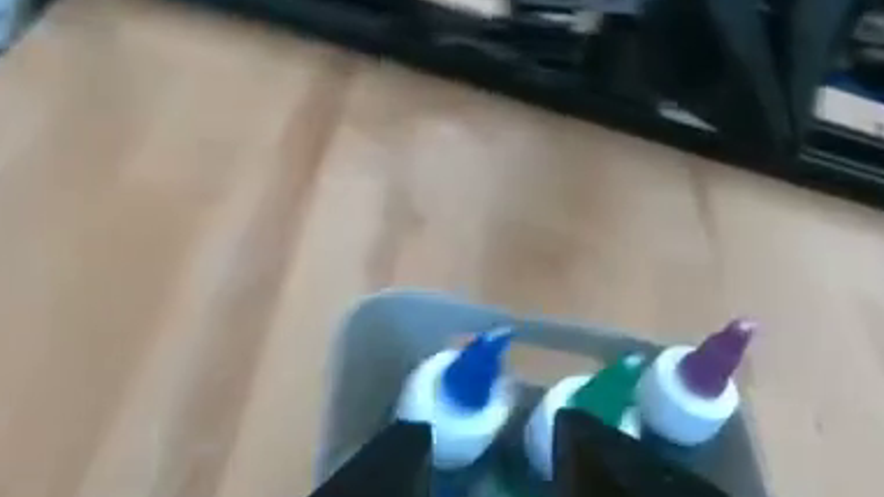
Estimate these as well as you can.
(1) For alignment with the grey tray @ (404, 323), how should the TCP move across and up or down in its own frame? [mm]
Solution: left by 16mm, then down by 34mm
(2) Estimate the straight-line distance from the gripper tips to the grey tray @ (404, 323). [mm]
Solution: 132mm
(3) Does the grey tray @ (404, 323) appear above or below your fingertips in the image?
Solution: above
